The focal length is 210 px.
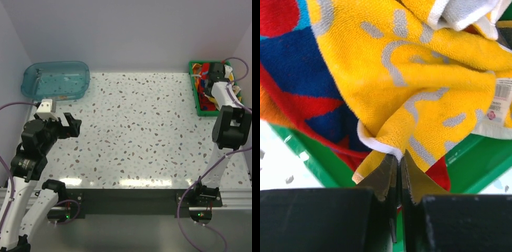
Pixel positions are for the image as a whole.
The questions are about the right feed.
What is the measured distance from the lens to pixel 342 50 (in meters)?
0.139

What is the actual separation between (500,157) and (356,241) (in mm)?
198

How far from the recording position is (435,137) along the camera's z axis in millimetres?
161

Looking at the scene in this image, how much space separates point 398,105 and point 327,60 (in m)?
0.061

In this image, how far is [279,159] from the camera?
0.239 metres

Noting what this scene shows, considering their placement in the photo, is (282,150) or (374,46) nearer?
(374,46)

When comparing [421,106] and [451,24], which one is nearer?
[451,24]

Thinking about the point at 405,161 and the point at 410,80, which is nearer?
the point at 405,161

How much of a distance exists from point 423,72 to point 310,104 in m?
0.091

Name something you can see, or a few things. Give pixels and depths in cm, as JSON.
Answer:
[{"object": "yellow towel", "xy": [439, 78], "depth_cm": 16.4}]

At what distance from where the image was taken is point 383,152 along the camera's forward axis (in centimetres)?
14.0

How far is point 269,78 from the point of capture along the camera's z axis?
5.88 inches

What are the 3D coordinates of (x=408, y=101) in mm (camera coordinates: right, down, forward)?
(18, -19, 163)

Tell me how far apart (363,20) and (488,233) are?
0.140 m

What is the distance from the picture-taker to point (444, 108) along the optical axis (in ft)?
0.557

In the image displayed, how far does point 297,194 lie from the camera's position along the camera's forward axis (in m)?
0.034

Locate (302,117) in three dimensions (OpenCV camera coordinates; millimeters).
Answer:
(-64, -6, 163)

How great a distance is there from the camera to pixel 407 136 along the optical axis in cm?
14.6
